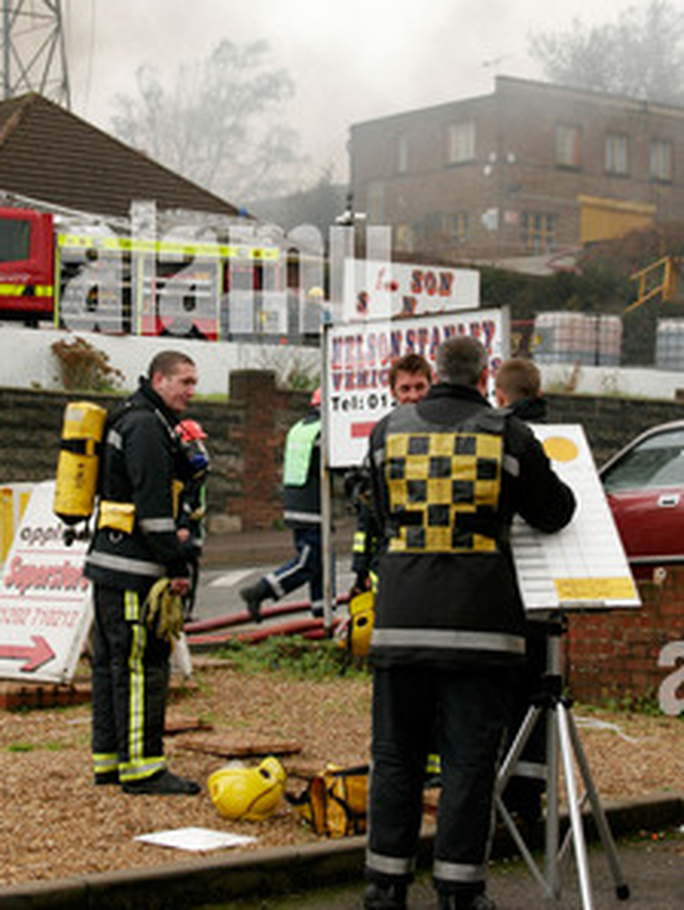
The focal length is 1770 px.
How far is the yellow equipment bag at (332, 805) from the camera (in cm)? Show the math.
Edge pixels: (286, 800), (368, 800)
Actual span ≈ 29.7 cm
Span in pixels = 368 - 286 = 82 px
Depth = focal length · actual span / span in pixels = 1770 · 29.7 / 82 = 641.1 cm
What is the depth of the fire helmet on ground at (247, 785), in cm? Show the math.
Edge pixels: (207, 788), (285, 788)
Actual span ≈ 29.0 cm
Span in pixels = 285 - 207 = 78 px
Depth = focal length · actual span / span in pixels = 1770 · 29.0 / 78 = 658.1 cm
